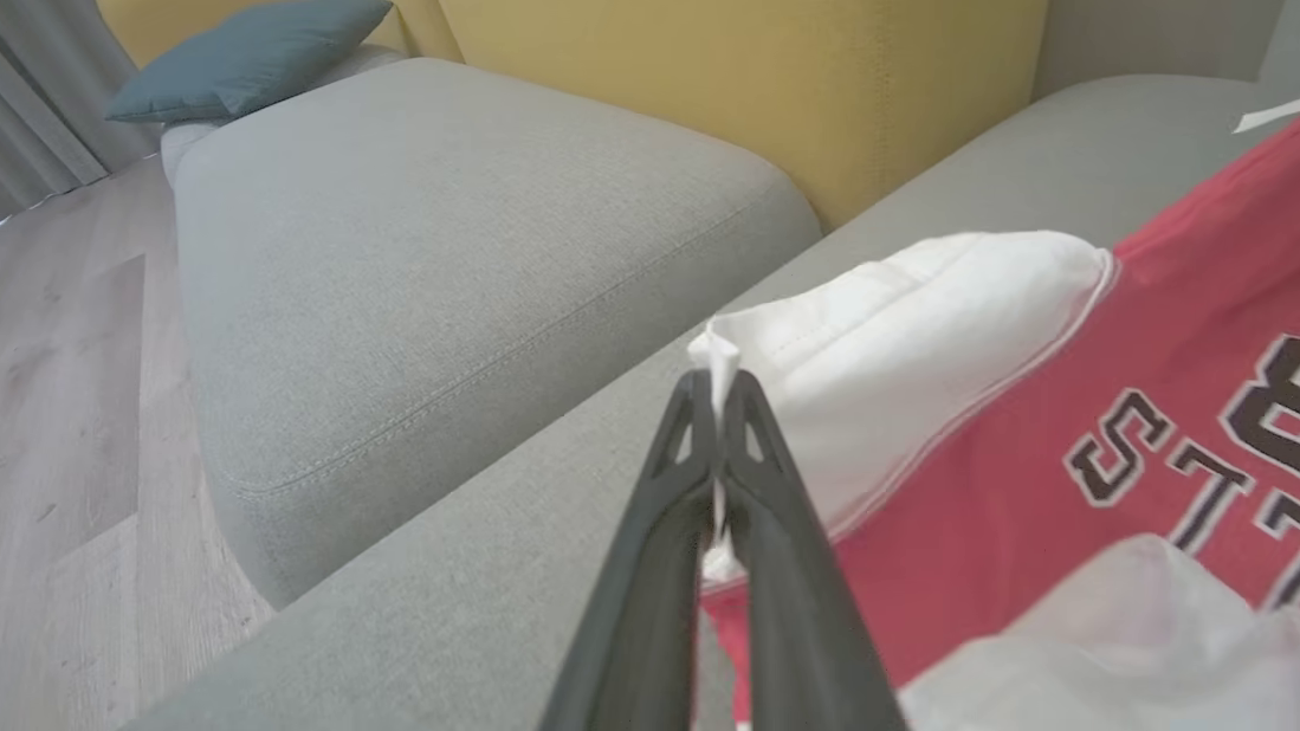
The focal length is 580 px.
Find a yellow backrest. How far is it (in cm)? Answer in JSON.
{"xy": [728, 17], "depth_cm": 58.5}
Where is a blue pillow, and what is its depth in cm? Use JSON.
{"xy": [241, 57], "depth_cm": 113.1}
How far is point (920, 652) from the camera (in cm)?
18.0
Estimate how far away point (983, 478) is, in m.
0.214
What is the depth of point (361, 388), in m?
0.402
